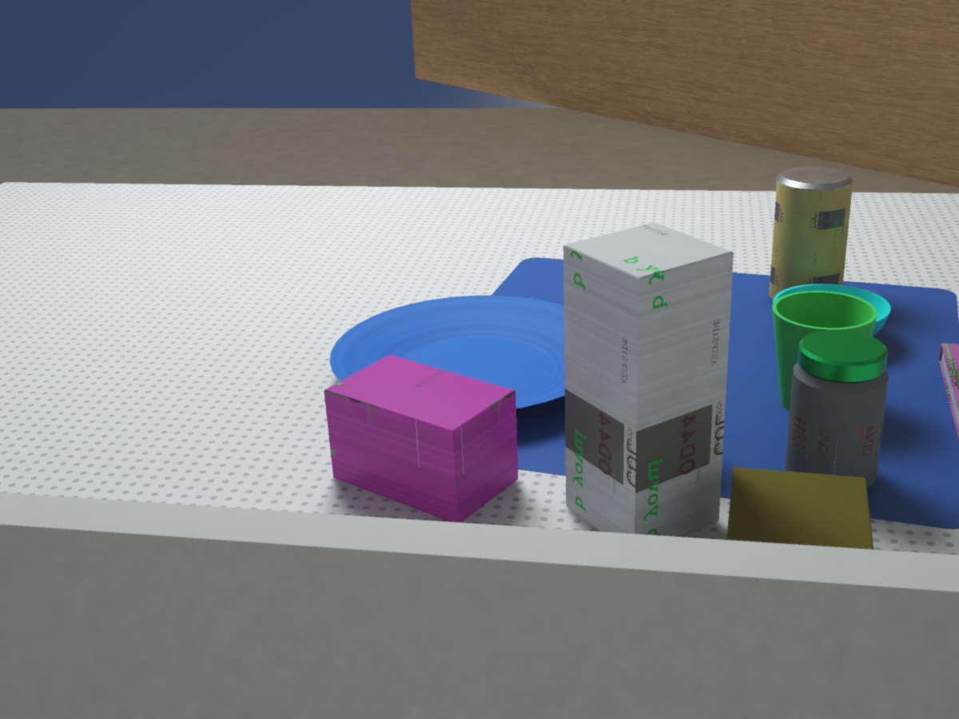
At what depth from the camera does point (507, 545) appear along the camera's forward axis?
1.249 feet

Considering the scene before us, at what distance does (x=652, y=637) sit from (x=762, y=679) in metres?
0.038

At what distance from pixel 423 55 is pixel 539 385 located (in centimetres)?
537.5

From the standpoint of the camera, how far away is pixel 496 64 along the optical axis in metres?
5.629

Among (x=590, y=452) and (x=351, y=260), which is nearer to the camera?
(x=590, y=452)

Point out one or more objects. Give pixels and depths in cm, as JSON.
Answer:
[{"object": "box", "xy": [423, 436], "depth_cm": 74.7}, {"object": "can", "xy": [809, 228], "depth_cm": 102.2}]

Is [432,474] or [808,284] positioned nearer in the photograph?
[432,474]

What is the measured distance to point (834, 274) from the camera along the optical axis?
1.044 metres

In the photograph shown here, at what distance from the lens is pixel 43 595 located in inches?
16.38

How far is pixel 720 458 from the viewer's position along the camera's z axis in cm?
72.9

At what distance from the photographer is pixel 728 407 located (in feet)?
2.933

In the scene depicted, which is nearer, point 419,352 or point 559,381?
point 559,381

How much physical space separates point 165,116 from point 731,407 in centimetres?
511.3

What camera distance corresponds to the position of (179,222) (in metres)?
1.391

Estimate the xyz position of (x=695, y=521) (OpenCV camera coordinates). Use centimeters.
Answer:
(13.9, 10.4, 73.7)

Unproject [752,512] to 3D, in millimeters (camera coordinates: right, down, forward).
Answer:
(161, 90, 678)

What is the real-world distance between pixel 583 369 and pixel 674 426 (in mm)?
66

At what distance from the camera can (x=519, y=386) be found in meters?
0.935
